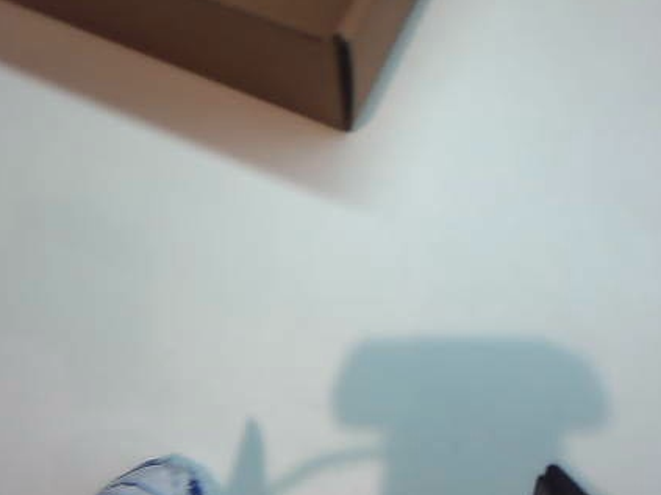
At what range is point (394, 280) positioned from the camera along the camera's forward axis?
0.257 m

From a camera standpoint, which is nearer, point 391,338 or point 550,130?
point 391,338

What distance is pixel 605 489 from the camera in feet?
0.762

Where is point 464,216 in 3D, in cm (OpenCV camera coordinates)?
(5.0, -1.2, 26.4)

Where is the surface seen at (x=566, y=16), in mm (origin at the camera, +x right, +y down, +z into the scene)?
(97, -95, 289)

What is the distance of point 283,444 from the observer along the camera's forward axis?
0.242 meters

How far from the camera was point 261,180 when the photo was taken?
0.894 feet

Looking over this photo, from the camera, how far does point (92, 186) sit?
0.903ft

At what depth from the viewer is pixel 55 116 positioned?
28.6 cm

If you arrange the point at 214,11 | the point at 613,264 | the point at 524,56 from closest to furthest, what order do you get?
1. the point at 214,11
2. the point at 613,264
3. the point at 524,56

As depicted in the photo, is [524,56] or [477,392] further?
[524,56]

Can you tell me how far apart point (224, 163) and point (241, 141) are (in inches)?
0.45

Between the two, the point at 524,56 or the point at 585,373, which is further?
the point at 524,56

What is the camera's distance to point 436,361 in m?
0.247

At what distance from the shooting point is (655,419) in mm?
238

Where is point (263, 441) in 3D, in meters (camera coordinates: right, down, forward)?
(-0.023, 0.065, 0.243)

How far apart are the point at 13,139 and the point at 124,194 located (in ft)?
0.175

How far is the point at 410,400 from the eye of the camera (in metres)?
0.244

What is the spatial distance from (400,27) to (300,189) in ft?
0.258

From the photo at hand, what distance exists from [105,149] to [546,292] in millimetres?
176

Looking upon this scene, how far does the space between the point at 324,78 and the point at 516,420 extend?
0.435 ft

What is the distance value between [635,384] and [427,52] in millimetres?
147

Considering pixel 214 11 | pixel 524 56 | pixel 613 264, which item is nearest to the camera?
pixel 214 11
